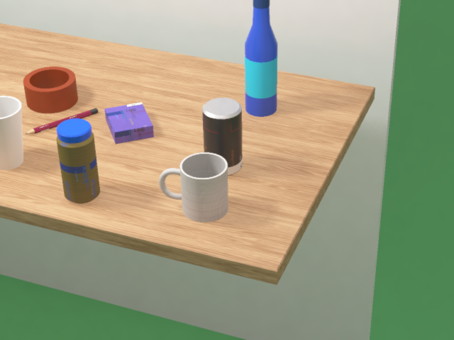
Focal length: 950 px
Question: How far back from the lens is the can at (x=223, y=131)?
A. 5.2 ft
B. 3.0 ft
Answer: A. 5.2 ft

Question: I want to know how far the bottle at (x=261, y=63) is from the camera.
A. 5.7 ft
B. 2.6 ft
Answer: A. 5.7 ft

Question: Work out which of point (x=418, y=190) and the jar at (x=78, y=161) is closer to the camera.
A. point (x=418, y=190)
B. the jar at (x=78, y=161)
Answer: B. the jar at (x=78, y=161)

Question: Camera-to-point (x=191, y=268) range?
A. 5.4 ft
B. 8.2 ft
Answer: B. 8.2 ft

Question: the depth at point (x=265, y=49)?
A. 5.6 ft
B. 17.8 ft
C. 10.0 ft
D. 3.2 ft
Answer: A. 5.6 ft

